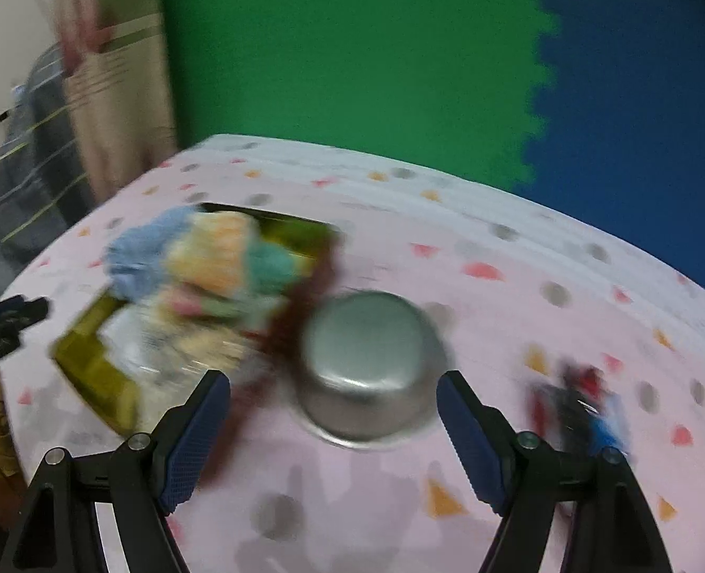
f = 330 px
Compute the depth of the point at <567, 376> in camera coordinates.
22.1 centimeters
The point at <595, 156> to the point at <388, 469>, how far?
43.2 centimeters
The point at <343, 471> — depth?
18.5 centimeters
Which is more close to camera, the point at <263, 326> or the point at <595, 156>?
the point at <263, 326>
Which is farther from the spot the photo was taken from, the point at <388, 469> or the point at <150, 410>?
the point at <388, 469>
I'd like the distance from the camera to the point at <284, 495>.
17.1 centimeters
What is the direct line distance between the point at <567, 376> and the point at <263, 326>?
24.5 centimeters
